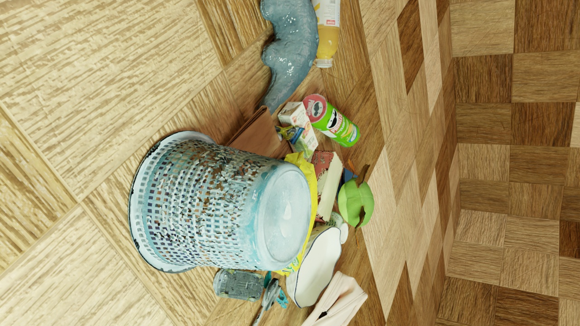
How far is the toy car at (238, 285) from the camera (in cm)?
77.6
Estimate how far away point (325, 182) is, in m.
0.969
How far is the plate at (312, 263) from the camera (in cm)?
99.2
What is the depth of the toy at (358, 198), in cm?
103.1
